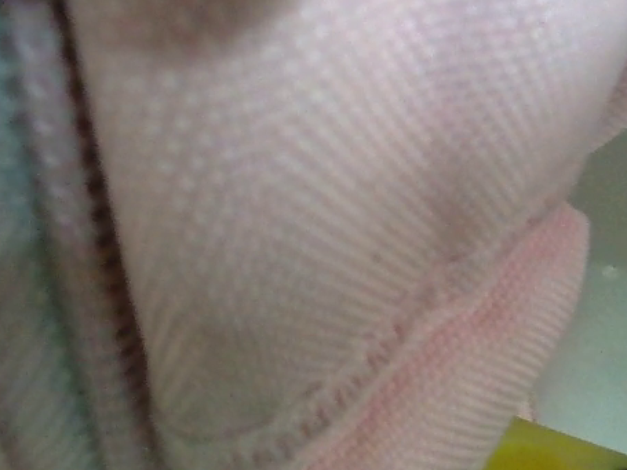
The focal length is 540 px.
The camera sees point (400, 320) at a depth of 5.7 cm.
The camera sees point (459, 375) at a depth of 5.7 cm.
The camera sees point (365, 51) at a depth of 4.5 cm.
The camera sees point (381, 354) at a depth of 5.6 cm.
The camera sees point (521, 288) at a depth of 5.9 cm.
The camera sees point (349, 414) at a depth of 5.6 cm.
